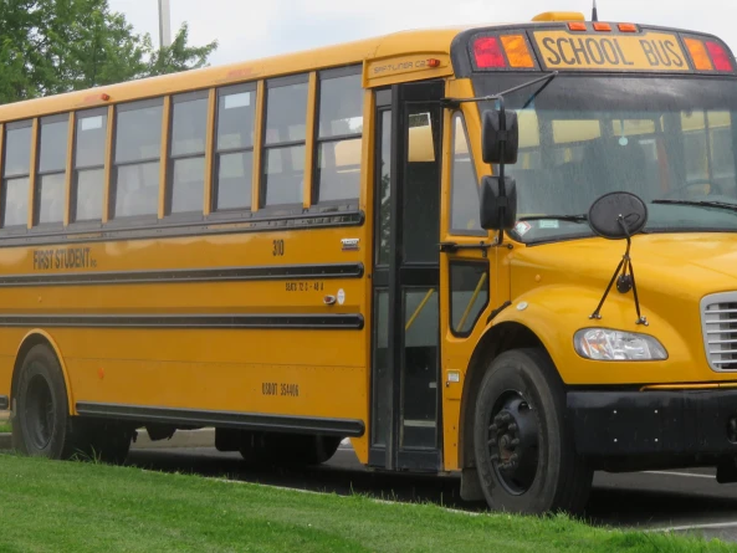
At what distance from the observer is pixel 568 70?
11.0 meters

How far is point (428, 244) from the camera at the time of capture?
11417 mm

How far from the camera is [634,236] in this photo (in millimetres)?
10453

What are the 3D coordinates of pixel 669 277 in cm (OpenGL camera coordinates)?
(152, -1, -978)

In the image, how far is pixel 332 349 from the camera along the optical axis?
12.2 metres

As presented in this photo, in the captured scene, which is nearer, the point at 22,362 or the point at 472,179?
the point at 472,179

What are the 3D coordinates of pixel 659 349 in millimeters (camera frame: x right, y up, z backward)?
(1450, -366, -9678)

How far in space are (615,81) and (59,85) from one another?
68.4 ft

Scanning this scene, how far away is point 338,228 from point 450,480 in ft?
10.0

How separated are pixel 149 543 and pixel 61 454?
7219 mm

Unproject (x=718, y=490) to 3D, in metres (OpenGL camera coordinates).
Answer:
(2.27, -1.39, -12.56)

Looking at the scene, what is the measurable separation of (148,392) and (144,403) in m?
0.10

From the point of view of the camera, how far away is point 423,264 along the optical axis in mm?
11417

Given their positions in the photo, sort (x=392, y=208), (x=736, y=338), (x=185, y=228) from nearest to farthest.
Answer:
(x=736, y=338) → (x=392, y=208) → (x=185, y=228)

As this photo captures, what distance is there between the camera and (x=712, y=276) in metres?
9.76

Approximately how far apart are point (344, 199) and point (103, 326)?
365 cm

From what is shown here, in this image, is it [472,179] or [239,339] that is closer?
[472,179]

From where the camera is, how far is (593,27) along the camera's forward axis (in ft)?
37.3

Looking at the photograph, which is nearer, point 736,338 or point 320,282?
point 736,338

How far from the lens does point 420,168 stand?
11465 millimetres

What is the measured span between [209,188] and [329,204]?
5.54 feet

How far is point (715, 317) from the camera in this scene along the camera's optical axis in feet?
31.8

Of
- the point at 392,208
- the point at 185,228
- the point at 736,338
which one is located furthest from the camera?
the point at 185,228
